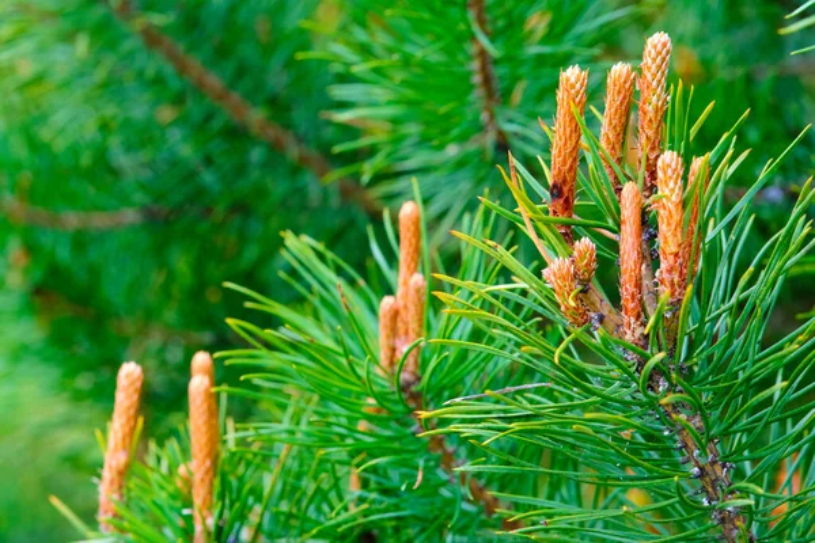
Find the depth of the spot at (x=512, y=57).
It's 48.9 cm away.
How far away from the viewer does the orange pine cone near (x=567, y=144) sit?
30.3 cm from the camera.
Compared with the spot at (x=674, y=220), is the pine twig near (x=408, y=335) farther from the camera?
yes
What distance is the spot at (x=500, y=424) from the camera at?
Roughly 31.1 cm.
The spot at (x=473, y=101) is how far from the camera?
49.3 cm or so.
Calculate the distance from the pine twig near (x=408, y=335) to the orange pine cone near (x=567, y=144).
9.5 cm
